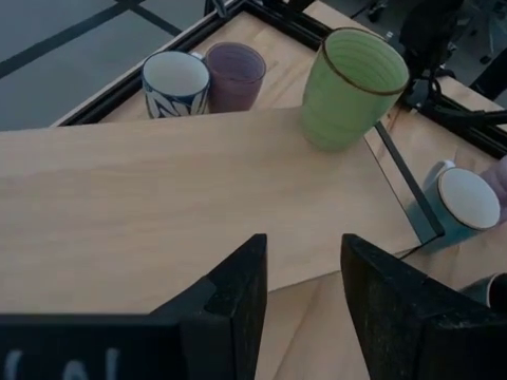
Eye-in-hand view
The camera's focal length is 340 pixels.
Could you tell me the width of the green mug located at (351, 100)?
A) 7.8 cm
B) 5.2 cm
C) 3.5 cm
D) 11.7 cm
A)
Looking at this picture, how long is the green mug located at (351, 100)?
A) 12.1 cm
B) 7.0 cm
A)
depth from camera for the lavender mug located at (236, 63)
A) 223.2 cm
B) 49.8 cm
C) 105.4 cm
D) 472.7 cm
B)
Give me the direct distance from the lavender mug located at (236, 63) to the green mug located at (351, 100).
A) 12.9 cm
B) 25.6 cm
B)
